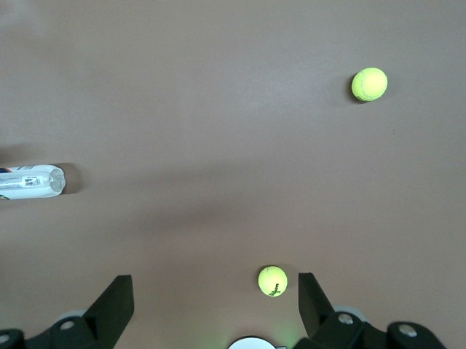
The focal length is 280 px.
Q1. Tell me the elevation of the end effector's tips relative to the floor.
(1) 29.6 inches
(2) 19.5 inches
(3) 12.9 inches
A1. 2

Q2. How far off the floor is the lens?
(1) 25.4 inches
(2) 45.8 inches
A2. 1

